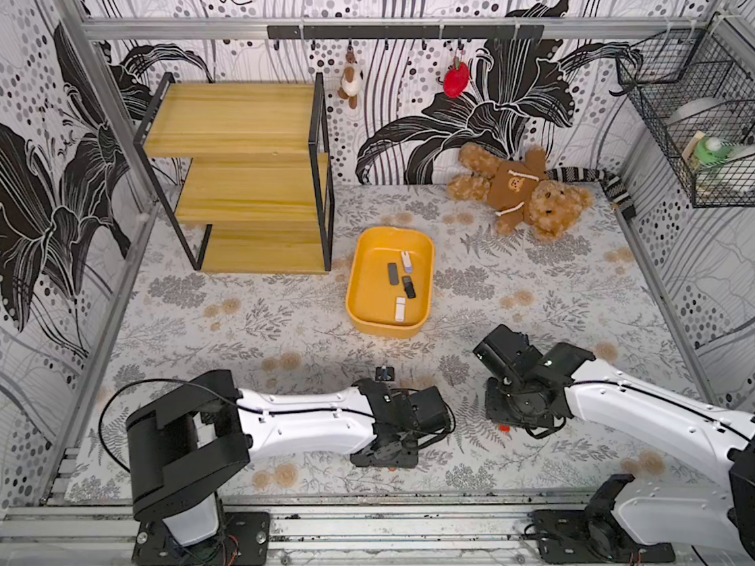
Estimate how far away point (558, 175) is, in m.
1.24
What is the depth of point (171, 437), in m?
0.47
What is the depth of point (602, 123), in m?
1.14
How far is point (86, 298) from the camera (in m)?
1.00
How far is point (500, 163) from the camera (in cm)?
116.0
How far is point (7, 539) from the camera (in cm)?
77.5
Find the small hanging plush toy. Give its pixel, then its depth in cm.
(351, 81), 95.7 cm
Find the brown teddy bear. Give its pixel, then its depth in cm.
(519, 191), 111.7 cm
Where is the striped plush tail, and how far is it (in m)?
(615, 188), 1.231 m
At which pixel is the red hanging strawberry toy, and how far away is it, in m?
(455, 79), 0.961 m
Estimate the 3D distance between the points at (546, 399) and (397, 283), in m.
0.48
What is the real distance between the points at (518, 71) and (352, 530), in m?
0.92
